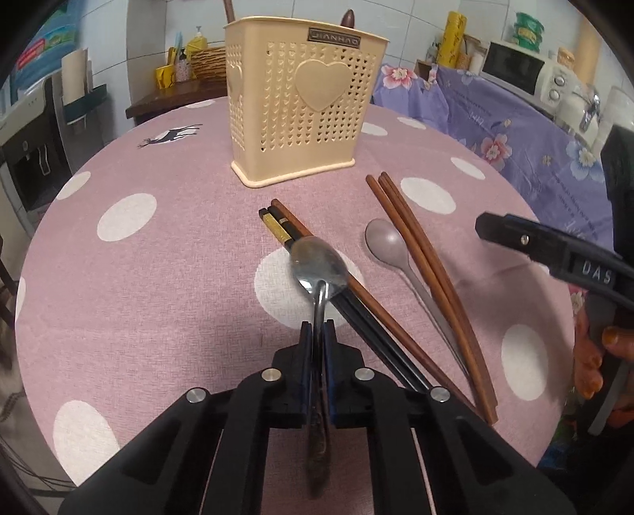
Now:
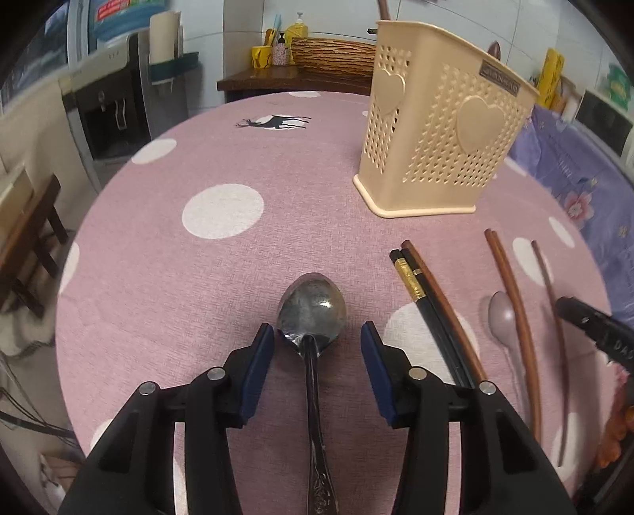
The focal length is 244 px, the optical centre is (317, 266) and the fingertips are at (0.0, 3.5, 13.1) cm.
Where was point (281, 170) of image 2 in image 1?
[173, 173]
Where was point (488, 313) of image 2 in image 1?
[368, 242]
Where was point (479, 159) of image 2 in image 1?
[337, 114]
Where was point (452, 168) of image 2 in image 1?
[309, 128]
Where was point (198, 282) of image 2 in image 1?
[111, 274]
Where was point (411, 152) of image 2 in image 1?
[261, 124]
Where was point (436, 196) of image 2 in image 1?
[304, 157]
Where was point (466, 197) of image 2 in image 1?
[338, 152]
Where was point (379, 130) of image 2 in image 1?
[236, 115]
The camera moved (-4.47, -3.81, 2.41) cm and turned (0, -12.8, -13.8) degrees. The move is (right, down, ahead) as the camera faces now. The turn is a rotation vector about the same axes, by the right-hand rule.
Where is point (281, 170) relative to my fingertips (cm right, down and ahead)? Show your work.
Match in image 1: (173, 173)
Lens distortion: too large to triangulate
Depth ~ 22.6 cm
Right of the camera ~ -3.5 cm
Down from the camera ~ -9.5 cm
Offset = (right, down, depth) - fingertips = (-3.5, -9.5, 22.6) - (0.0, 3.5, 13.1) = (-3.5, -13.0, 9.5) cm
If I closed now, would that point be between the fingertips? no
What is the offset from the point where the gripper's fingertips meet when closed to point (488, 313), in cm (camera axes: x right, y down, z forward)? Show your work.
Match in image 1: (368, 242)
Lens distortion: too large to triangulate
Depth ~ 13.9 cm
Right of the camera ~ 12.1 cm
Down from the camera ~ 3.4 cm
Offset = (right, down, depth) - fingertips = (12.1, 3.4, 13.9) - (0.0, 3.5, 13.1) = (12.1, -0.1, 0.8) cm
If I closed now, would that point be between the fingertips? no
